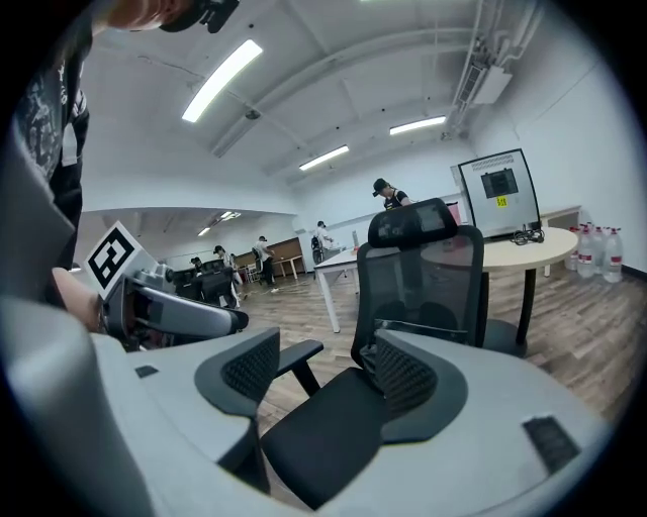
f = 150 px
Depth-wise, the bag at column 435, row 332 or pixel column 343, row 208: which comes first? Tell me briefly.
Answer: It's the bag at column 435, row 332.
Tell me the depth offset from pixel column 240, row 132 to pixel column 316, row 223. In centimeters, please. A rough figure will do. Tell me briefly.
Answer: by 293 cm
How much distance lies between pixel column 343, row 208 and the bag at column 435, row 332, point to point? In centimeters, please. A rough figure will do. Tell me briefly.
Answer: I get 470 cm.
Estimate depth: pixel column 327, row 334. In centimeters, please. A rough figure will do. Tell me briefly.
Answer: Close to 157 cm.
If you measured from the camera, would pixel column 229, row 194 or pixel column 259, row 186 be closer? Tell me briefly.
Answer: Pixel column 229, row 194, I think.
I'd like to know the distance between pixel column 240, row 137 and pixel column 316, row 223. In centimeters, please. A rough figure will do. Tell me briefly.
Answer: roughly 343 cm
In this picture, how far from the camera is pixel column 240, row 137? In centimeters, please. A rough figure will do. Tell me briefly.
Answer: Roughly 239 cm.
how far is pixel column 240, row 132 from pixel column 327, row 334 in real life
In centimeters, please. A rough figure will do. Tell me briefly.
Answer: ~376 cm
